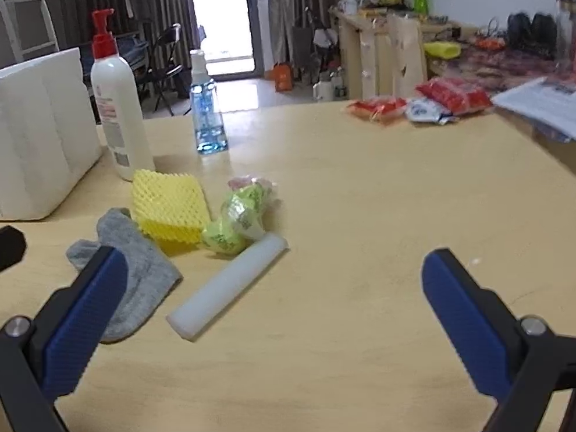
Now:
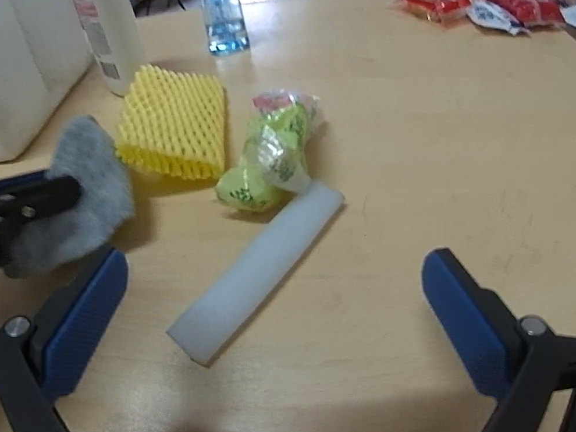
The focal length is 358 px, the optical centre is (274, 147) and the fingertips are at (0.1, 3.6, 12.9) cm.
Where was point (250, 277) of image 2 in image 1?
[222, 287]
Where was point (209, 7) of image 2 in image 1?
[197, 116]
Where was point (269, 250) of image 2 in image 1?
[236, 271]
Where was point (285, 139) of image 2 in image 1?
[246, 203]
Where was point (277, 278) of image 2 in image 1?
[241, 287]
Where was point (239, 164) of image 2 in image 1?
[217, 219]
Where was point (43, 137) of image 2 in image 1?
[64, 206]
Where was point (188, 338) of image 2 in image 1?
[180, 322]
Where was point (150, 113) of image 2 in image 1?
[156, 198]
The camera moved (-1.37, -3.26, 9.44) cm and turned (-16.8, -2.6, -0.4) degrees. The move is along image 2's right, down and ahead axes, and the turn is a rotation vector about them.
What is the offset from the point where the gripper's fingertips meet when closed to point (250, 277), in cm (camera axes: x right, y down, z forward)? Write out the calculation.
Match in image 1: (222, 287)
Lens distortion: small
Corrected for the turn = (222, 287) rotated by (16.8, 2.6, 0.4) degrees = (241, 175)
Shift in y = 175 - 277 = -102 px
Pixels from centre = 175 - 147 = 28 px
Depth = (focal length × move down - pixels from centre × move ahead) / shift = (358 × (-3.26) - 28 × 9.44) / (-102) = (-1167.08 - 264.32) / (-102) = -1431.4 / (-102) = 14.0 cm
Right of the camera ≈ -1.0 cm
Down from the camera ≈ 5.3 cm
Offset = (right, down, depth) - fingertips = (-1.0, 5.3, 14.0) - (0.1, 3.6, 12.9) = (-1.1, 1.7, 1.1) cm
Between the fingers? no
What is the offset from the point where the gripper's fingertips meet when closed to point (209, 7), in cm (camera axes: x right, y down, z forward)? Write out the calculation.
Match in image 1: (197, 116)
Lens distortion: small
Corrected for the turn = (197, 116) rotated by (16.8, 2.6, 0.4) degrees = (210, 4)
Shift in y = 4 - 7 = -3 px, too small to triangulate
Depth ≈ 30.9 cm
Right of the camera ≈ -6.0 cm
Down from the camera ≈ -12.9 cm
Offset = (right, down, depth) - fingertips = (-6.0, -12.9, 30.9) - (0.1, 3.6, 12.9) = (-6.1, -16.5, 18.0) cm
Between the fingers? no
